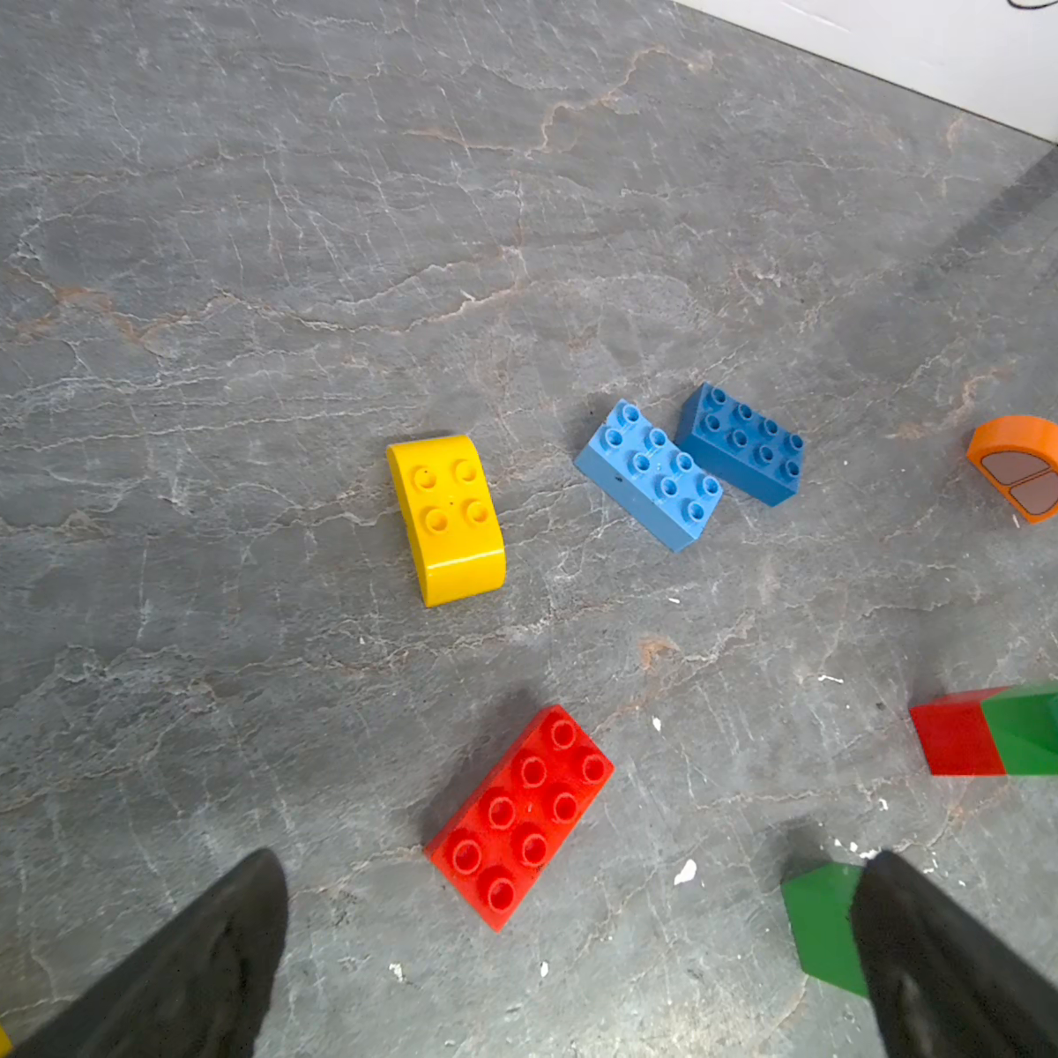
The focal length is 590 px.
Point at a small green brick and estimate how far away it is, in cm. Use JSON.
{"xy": [820, 926], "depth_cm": 22.9}
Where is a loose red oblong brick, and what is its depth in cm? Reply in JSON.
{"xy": [521, 814], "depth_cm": 20.1}
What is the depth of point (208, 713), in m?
0.193
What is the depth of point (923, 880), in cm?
8.5
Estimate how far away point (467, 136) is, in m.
0.313
